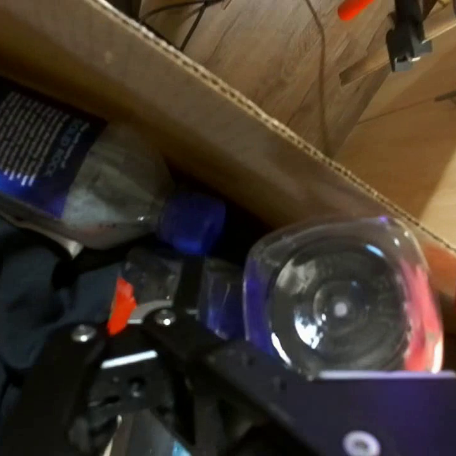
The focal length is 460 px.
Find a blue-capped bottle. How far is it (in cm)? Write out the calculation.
Pixel: (64, 168)
Endpoints: (25, 220), (70, 106)
Apparent size = sqrt((70 - 25)^2 + (220 - 106)^2) = 123 px
Real size: about 5.9 cm
Depth = focal length * real size / apparent size = 460 * 5.9 / 123 = 22.1 cm
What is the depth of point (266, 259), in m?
0.156
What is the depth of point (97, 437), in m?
0.099
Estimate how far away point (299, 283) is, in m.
0.152
